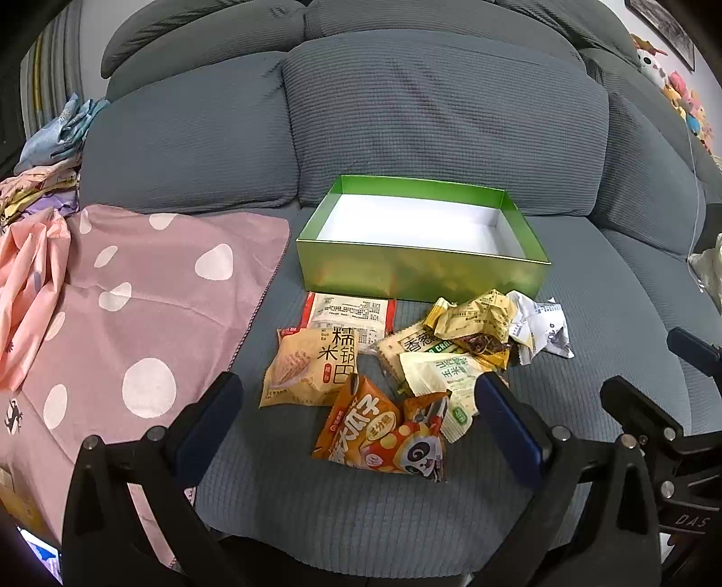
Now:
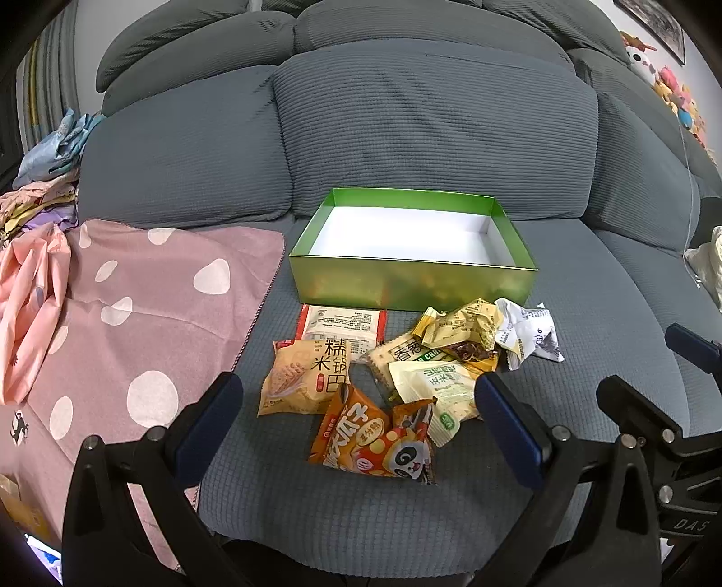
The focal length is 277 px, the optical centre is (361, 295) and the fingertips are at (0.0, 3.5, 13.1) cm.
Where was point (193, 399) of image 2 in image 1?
[191, 389]
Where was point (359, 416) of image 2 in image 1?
[369, 409]
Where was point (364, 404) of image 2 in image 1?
[375, 396]
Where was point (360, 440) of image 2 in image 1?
[370, 435]
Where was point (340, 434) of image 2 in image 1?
[348, 428]
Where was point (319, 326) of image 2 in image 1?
[325, 314]
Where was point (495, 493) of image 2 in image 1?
[504, 490]
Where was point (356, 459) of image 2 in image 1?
[365, 455]
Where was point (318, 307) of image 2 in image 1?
[325, 295]
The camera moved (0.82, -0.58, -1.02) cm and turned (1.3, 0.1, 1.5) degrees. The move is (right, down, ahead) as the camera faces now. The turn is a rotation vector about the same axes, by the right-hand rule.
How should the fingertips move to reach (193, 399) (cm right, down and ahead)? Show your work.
In image 1: (191, 389)
Lens distortion: too large to triangulate
Depth by eye ≈ 23.7 cm
Right of the camera ≈ -17.7 cm
Down from the camera ≈ 10.9 cm
Offset = (right, down, depth) − fingertips = (-17.7, 10.9, 23.7) − (0.0, 3.5, 13.1) = (-17.7, 7.4, 10.6) cm
If I closed now, would that point be between the fingertips? no
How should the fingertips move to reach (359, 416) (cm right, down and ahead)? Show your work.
In image 1: (369, 409)
Lens distortion: small
With the camera's turn undone = (369, 409) rotated by (-1.3, -0.1, -1.5) degrees = (372, 416)
Disparity in x = 372 − 359 = 13 px
Pixels from centre = 372 − 361 = 11 px
Depth = (focal length × move right − pixels from centre × move ahead) / disparity = (277 × 0.82 − 11 × (-1.02)) / 13 = (227.14 − (-11.22)) / 13 = 238.36 / 13 = 18.3 cm
Right of the camera ≈ -0.2 cm
Down from the camera ≈ 8.6 cm
Offset = (right, down, depth) − fingertips = (-0.2, 8.6, 18.3) − (0.0, 3.5, 13.1) = (-0.2, 5.1, 5.2) cm
If I closed now, would that point be between the fingertips? no
